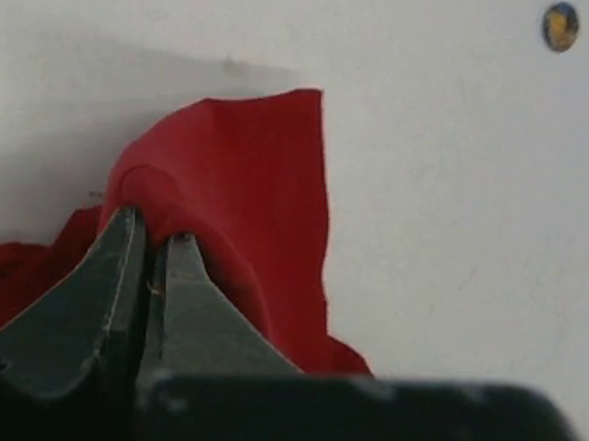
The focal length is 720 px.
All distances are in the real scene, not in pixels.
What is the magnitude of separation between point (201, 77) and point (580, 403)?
0.48 metres

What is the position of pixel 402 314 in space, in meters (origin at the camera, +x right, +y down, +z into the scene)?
(0.081, 0.071, 0.586)

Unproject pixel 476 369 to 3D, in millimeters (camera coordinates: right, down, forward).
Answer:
(147, 121, 638)

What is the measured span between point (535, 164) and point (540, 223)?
2.03 inches

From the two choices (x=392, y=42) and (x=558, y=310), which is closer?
(x=392, y=42)

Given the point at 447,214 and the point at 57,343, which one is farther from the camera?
the point at 447,214

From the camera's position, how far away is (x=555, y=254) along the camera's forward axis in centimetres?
68.3

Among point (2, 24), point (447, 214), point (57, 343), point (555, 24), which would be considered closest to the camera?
point (57, 343)

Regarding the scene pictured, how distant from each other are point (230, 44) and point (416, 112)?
0.17 meters

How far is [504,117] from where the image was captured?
63.5 cm

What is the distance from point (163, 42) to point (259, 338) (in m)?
0.40

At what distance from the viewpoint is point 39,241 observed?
16.43 inches

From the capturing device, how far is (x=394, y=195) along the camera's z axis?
57.2cm

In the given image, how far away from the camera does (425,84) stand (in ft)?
1.91

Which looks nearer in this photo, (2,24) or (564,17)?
(2,24)

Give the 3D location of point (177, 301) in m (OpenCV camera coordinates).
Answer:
(-0.015, 0.011, 0.094)

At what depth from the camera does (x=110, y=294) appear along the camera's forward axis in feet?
0.31

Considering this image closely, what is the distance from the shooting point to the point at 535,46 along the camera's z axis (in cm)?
65.1

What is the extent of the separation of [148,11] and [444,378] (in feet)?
1.23

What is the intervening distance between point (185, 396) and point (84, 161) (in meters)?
0.42

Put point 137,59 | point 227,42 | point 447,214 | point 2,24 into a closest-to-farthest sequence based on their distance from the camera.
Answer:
point 2,24 < point 137,59 < point 227,42 < point 447,214

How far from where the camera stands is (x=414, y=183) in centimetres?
58.3

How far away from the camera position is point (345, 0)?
531 mm
